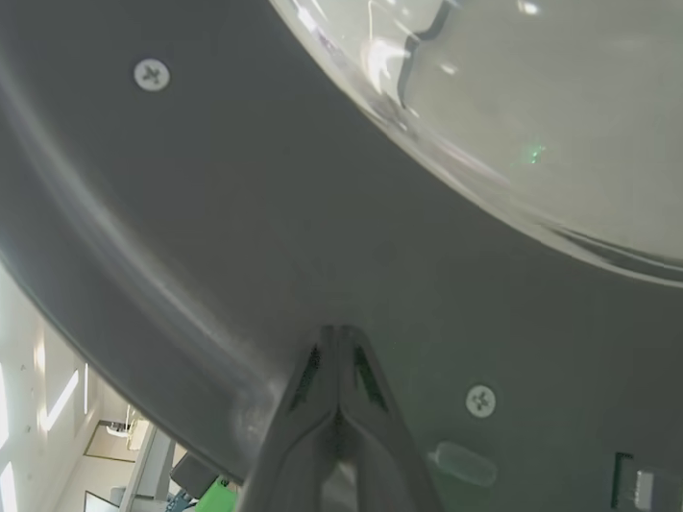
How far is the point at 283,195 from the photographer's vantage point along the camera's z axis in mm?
121

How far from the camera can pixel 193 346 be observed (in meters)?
0.105

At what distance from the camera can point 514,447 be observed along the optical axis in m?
0.117

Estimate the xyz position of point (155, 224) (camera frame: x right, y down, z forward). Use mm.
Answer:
(-43, -7, 108)

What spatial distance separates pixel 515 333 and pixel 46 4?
140 mm

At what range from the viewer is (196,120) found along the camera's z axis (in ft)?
0.379

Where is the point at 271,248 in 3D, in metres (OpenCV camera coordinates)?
(-0.017, -0.002, 0.115)

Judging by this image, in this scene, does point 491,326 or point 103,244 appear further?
point 491,326

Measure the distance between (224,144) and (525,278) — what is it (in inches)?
3.42

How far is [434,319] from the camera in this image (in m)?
0.122

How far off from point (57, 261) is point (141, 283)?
0.059 ft

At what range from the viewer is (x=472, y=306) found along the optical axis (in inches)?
4.91

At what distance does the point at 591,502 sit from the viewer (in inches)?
4.55

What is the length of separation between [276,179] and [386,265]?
36 mm

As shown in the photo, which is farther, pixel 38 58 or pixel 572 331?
pixel 572 331

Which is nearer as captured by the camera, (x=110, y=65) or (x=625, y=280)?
(x=110, y=65)

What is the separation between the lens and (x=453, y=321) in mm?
123

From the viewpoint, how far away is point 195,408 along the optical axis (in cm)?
10.5

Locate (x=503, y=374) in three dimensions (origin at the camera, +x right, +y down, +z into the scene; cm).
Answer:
(4.2, 3.1, 12.2)

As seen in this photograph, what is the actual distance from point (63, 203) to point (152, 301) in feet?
0.095

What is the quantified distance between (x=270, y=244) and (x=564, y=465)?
9.3 centimetres
